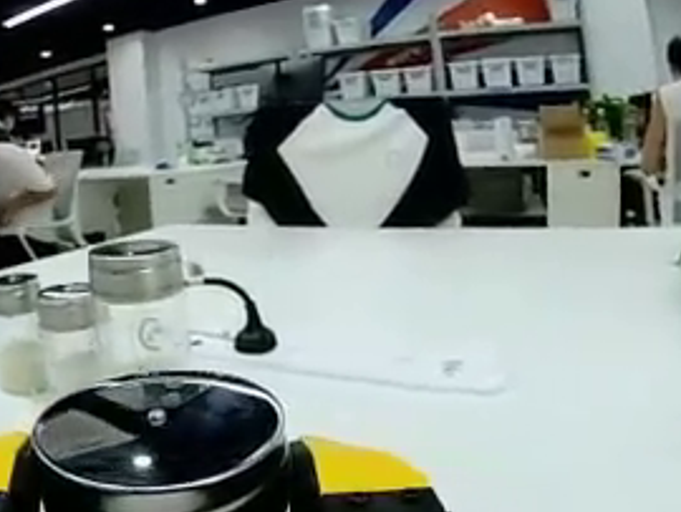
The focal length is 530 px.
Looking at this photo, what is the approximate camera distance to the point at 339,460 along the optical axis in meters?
0.098

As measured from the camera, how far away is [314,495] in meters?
0.087

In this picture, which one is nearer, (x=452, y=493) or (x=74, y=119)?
(x=452, y=493)

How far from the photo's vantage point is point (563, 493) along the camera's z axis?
0.245m

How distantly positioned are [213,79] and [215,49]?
338 mm

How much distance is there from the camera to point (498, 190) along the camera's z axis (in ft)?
11.396

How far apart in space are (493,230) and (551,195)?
181.6cm

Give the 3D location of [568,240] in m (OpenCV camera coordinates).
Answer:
(0.378, -0.015, 0.814)

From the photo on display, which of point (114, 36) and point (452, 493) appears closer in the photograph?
point (452, 493)

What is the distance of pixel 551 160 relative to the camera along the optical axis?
8.653 ft

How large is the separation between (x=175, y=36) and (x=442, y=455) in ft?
19.159

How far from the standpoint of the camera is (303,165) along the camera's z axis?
3.715 feet

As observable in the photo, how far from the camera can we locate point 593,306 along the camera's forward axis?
51.2 cm

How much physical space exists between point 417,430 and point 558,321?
0.231m

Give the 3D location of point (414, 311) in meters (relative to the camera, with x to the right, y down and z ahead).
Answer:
(0.078, 0.056, 0.543)

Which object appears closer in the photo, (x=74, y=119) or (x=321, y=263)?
(x=321, y=263)

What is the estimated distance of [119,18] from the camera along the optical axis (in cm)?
510.4
